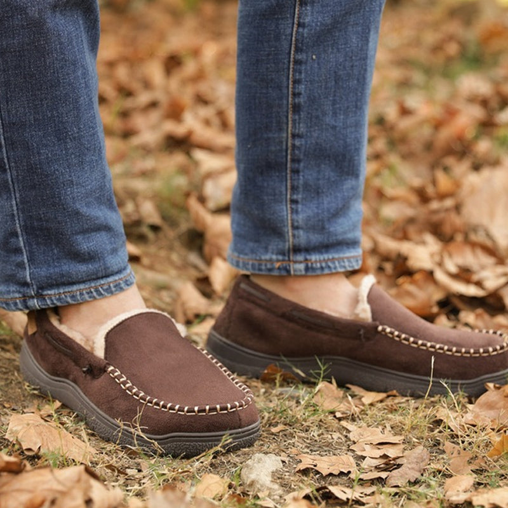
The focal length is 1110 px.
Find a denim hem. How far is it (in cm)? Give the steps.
Location: (296, 265)
Opposite edges: (231, 265), (360, 265)
Apparent span = 360 − 231 = 129 px
Real span ≈ 13.7 cm
Distance from the camera = focal length × real span / apparent span = 1110 × 13.7 / 129 = 117.9 cm
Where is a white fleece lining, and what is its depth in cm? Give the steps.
Location: (120, 319)
Opposite edges: (95, 337), (170, 315)
Apparent span = √((170 − 95)² + (337 − 315)²) = 78 px
Real span ≈ 7.5 cm
Distance from the camera = focal length × real span / apparent span = 1110 × 7.5 / 78 = 106.7 cm
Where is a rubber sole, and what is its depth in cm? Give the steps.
Location: (126, 432)
Opposite edges: (21, 373), (248, 446)
Apparent span = √((248 − 21)² + (446 − 373)²) = 238 px
Real span ≈ 22.3 cm
Distance from the camera = focal length × real span / apparent span = 1110 × 22.3 / 238 = 104.0 cm
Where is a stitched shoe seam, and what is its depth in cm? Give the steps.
Location: (180, 406)
Opposite edges: (106, 371), (252, 400)
Apparent span = √((252 − 106)² + (400 − 371)²) = 149 px
Real span ≈ 13.9 cm
Distance from the camera = focal length × real span / apparent span = 1110 × 13.9 / 149 = 103.6 cm
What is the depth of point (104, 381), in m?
1.06
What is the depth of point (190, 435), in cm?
102.5
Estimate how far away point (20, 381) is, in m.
1.15
